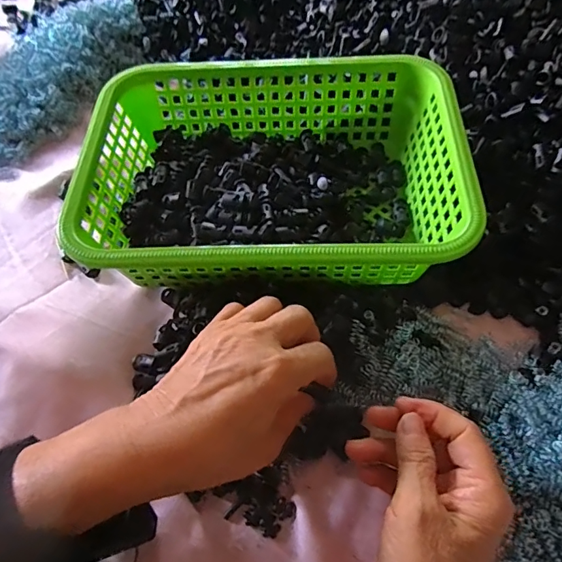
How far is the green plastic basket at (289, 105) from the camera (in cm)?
38.8
